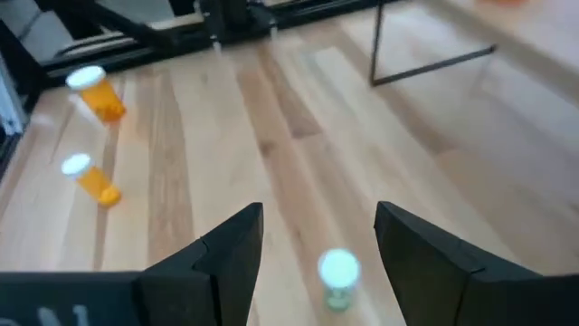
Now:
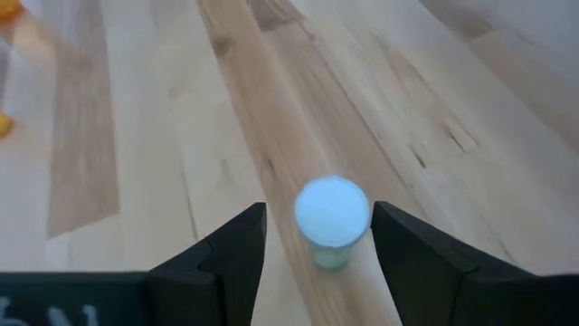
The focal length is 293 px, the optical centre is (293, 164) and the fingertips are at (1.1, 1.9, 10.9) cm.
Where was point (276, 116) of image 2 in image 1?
[303, 202]
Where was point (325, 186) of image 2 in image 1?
[334, 255]
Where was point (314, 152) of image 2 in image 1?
[328, 229]
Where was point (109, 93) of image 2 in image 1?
[187, 179]
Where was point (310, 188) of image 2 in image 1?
[325, 256]
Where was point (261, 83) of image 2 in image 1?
[293, 178]
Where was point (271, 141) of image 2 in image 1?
[300, 220]
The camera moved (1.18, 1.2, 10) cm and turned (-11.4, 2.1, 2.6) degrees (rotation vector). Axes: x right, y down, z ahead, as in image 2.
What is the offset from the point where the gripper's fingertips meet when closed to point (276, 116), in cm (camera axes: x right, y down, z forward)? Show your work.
In image 1: (303, 202)
Lens distortion: small
Without the rotation = (303, 202) rotated by (11.4, -2.1, -2.6) degrees = (293, 143)
Disparity in y = 143 - 116 = 27 px
Pixels from centre = 143 - 164 = -21 px
Depth = (focal length * move down - pixels from centre * move ahead) / disparity = (293 * 1.2 - (-21) * 10) / 27 = (351.6 - (-210)) / 27 = 561.6 / 27 = 20.8 cm
Right of the camera = (x - centre x) * depth / focal length = (276 - 293) * 20.8 / 293 = -1.2 cm
Down from the camera = (y - centre y) * depth / focal length = (116 - 164) * 20.8 / 293 = -3.4 cm
Offset = (right, down, depth) - fingertips = (-1.2, -3.4, 20.8) - (1.1, 1.9, 10.9) = (-2.3, -5.3, 9.9) cm
Between the fingers? no
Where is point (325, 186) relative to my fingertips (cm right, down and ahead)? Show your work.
In image 1: (334, 255)
Lens distortion: small
Without the rotation = (334, 255) rotated by (11.4, -2.1, -2.6) degrees = (324, 192)
Disparity in y = 192 - 186 = 6 px, too small to triangulate
Depth ~ 10.5 cm
Right of the camera = (x - centre x) * depth / focal length = (325 - 293) * 10.5 / 293 = 1.1 cm
Down from the camera = (y - centre y) * depth / focal length = (186 - 164) * 10.5 / 293 = 0.8 cm
Offset = (right, down, depth) - fingertips = (1.1, 0.8, 10.5) - (1.1, 1.9, 10.9) = (0.0, -1.1, -0.4) cm
Between the fingers? maybe
